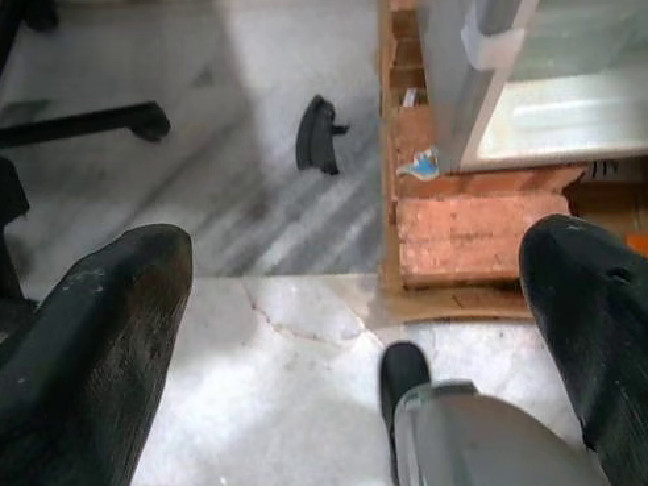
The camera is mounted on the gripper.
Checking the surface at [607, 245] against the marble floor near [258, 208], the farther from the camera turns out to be the marble floor near [258, 208].
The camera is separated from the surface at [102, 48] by 88.5 cm.
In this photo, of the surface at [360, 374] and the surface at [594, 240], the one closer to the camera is the surface at [594, 240].
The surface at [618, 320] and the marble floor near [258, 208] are 73.5 cm apart.
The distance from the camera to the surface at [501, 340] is 70.6 cm.
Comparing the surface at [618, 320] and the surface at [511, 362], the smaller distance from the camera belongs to the surface at [618, 320].
